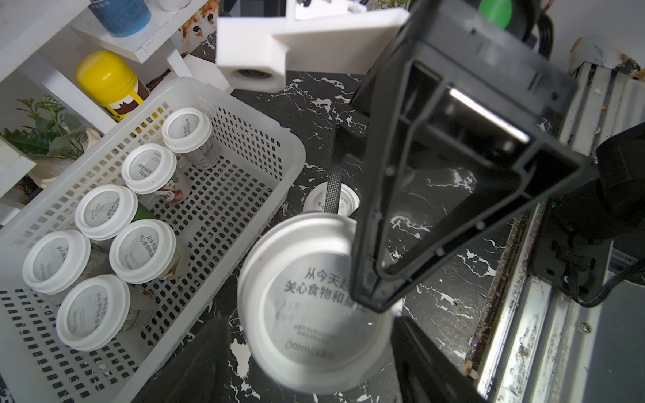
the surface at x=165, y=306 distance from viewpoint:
33.0 cm
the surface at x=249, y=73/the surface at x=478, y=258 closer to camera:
The surface at x=249, y=73
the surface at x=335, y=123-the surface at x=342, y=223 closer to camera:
The surface at x=342, y=223
